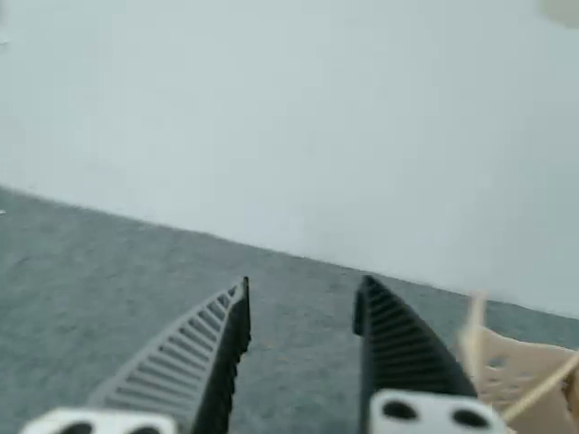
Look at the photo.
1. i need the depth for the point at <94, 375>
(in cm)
About 28.9 cm
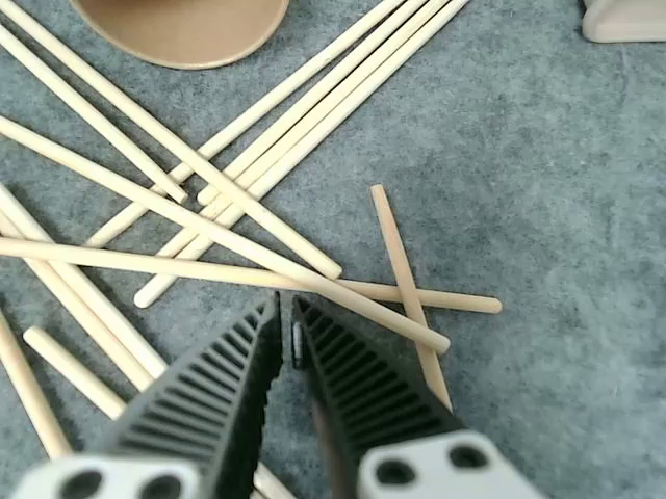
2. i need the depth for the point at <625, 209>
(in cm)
About 18.4 cm
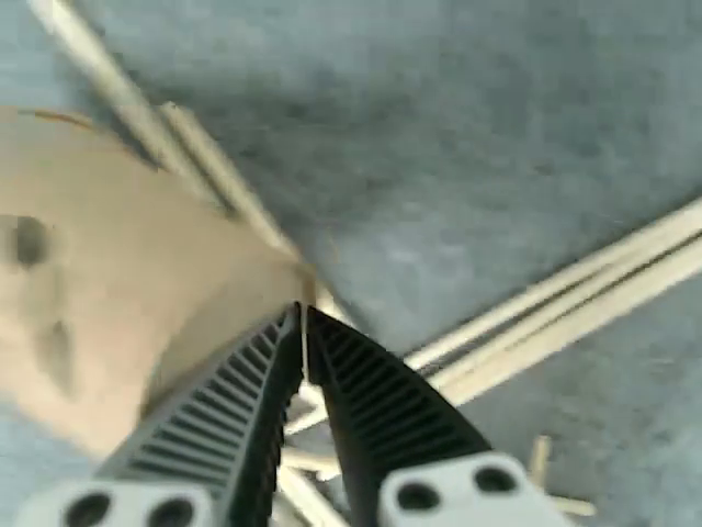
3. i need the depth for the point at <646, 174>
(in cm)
About 16.8 cm
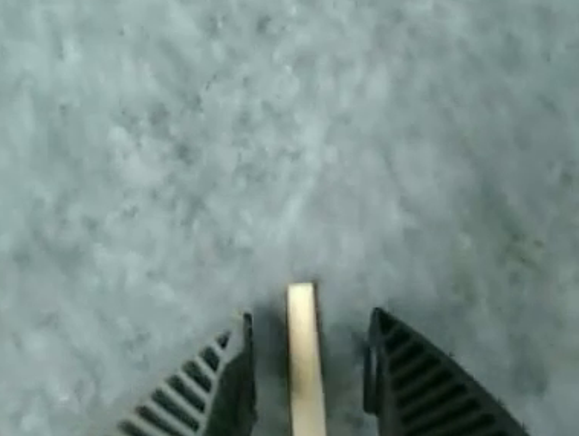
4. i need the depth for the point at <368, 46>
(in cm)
About 13.5 cm
